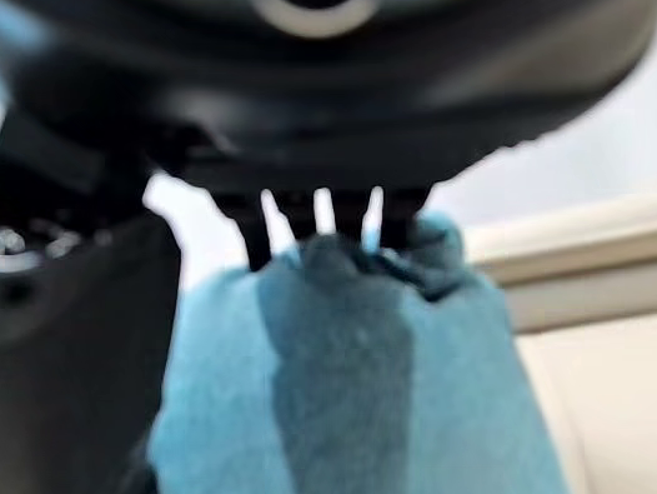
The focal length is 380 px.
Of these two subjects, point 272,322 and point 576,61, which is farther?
point 272,322

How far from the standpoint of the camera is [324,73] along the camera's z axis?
4.8 centimetres

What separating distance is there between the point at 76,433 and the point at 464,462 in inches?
3.33

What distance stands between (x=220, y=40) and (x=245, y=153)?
1.8 centimetres

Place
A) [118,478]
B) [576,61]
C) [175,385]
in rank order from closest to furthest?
[576,61]
[118,478]
[175,385]

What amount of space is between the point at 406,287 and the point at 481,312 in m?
0.02

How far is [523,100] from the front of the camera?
0.179 feet

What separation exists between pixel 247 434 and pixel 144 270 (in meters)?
0.05

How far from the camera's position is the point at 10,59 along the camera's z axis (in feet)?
0.16

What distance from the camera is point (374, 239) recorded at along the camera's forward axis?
0.13m

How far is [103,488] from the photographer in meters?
0.08

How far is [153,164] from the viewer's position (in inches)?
2.55

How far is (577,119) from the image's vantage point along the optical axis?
0.202 ft

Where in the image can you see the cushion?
[356, 424]

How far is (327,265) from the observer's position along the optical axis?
112 mm

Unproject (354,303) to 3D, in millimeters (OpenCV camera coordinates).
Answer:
(7, 16, 104)

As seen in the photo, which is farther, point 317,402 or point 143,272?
point 317,402

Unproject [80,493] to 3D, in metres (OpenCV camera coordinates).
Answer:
(-0.049, 0.049, 0.075)
